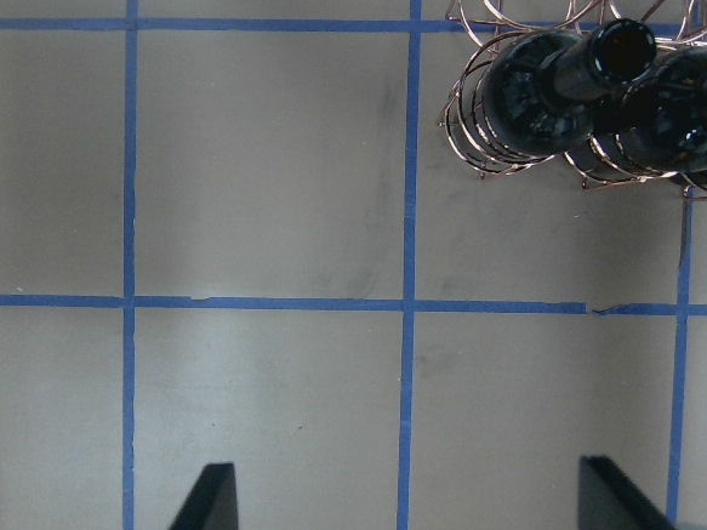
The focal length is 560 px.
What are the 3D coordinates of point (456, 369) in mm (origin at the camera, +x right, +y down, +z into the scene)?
(90, 91, 489)

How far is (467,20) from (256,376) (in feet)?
1.168

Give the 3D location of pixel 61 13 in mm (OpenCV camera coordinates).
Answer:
(-251, -216, 483)

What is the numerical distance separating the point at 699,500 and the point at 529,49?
43.0 cm

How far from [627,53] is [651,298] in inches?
12.43

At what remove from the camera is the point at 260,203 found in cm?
48.7

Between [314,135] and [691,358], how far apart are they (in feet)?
1.250

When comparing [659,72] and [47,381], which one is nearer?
[659,72]

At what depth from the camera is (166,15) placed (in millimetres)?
480

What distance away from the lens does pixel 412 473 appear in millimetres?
496

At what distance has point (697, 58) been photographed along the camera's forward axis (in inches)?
12.21

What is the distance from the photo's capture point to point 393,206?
0.483 metres

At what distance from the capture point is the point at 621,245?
478 mm

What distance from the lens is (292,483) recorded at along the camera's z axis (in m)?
0.500

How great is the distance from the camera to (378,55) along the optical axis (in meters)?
0.476

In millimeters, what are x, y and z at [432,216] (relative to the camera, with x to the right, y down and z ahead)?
(68, -42, 482)

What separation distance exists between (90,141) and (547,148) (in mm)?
381

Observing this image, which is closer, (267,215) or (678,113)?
(678,113)

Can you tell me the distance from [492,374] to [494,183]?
166 mm

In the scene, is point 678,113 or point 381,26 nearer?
point 678,113

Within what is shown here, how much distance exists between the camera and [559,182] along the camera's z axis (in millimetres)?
477
